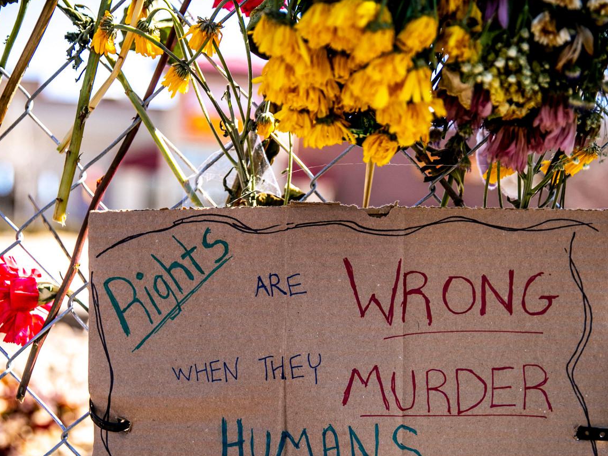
What depth would a depth sensor at the camera report for the flower stem at pixel 86,221, in centimeters? Round it. Just the number.
60
If I'm looking through this camera, how far away is the cardboard sign, in centimeters? Round it. Just the number.
58
Q: distance between the red carnation at pixel 15,299 and the flower stem at pixel 86,221, in centimeters? Round it. Just the number.
7
Next: the red carnation at pixel 15,299 or the surface at 405,115, which is closer to the camera?
surface at 405,115
Depth to the surface at 295,306, please. [centimeters] Round it. Just the number.
57
What is the direct line distance between the surface at 295,306 and the cardboard sign at pixel 350,418, in centimeters? Round it. Just the number.
8
What is the distance between the camera and the surface at 366,306, in centimeters? Round it. Just the number.
57
